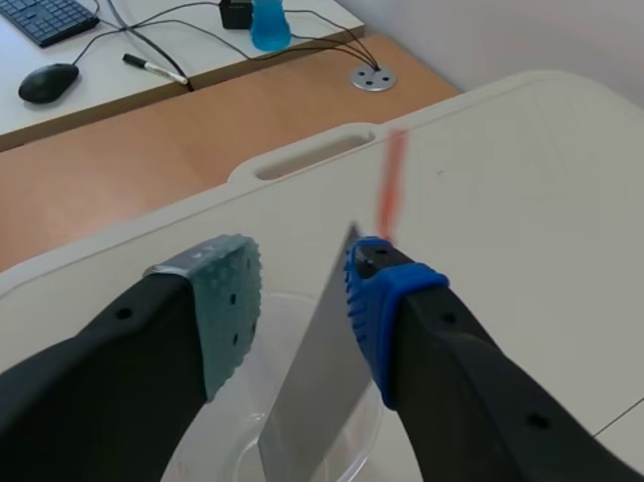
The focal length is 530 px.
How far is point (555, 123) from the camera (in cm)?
43.9
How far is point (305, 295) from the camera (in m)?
0.323
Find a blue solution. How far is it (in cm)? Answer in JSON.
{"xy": [269, 30], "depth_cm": 87.7}
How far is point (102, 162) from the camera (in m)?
0.714
